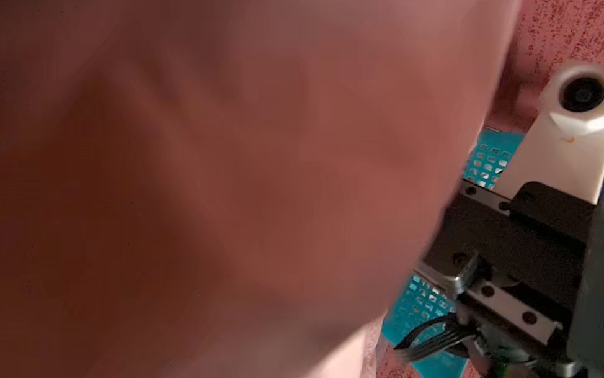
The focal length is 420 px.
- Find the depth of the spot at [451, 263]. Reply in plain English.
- 212 mm from the camera.
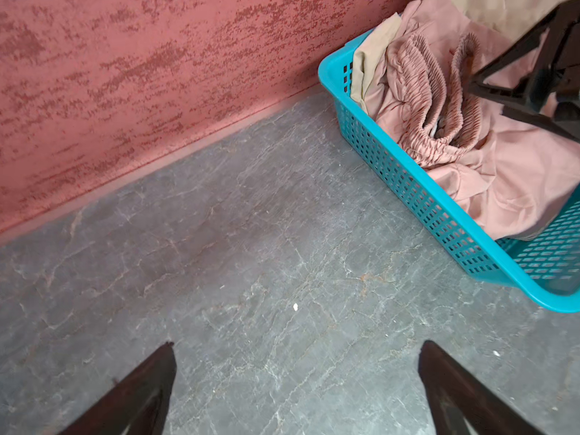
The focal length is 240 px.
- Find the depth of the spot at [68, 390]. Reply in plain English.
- 292 mm from the camera.
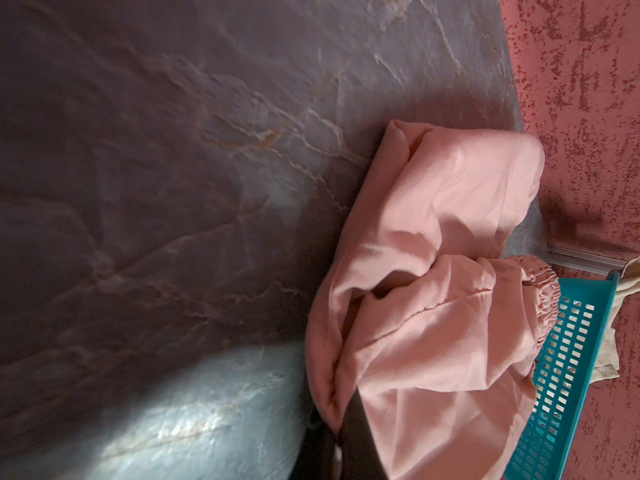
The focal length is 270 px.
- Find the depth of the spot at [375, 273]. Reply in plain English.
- 101 mm from the camera.
